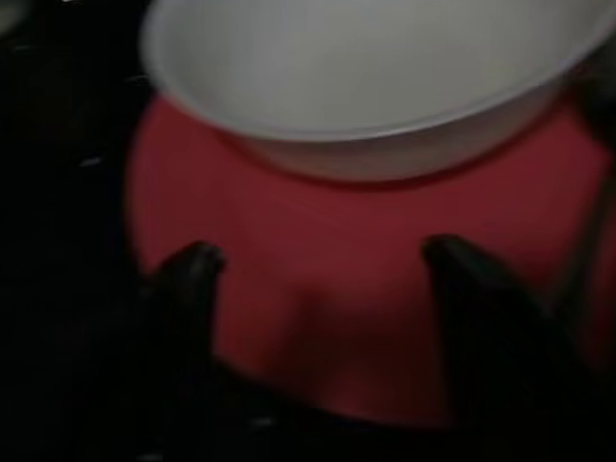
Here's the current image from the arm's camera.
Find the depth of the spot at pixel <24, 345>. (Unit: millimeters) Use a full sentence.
Looking through the camera, the spot at pixel <24, 345> is about 230 mm away.
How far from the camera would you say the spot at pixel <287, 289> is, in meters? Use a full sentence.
The z-distance from the camera to the spot at pixel <287, 289> is 0.209 m.
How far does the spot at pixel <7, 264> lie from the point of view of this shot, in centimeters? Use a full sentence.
The spot at pixel <7, 264> is at a depth of 25.3 cm.
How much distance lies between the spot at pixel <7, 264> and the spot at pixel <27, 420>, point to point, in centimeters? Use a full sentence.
Measured in 3D, the distance from the spot at pixel <7, 264> to the spot at pixel <27, 420> is 6.7 cm.
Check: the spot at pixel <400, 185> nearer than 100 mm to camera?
nope
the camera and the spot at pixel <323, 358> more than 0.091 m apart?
yep
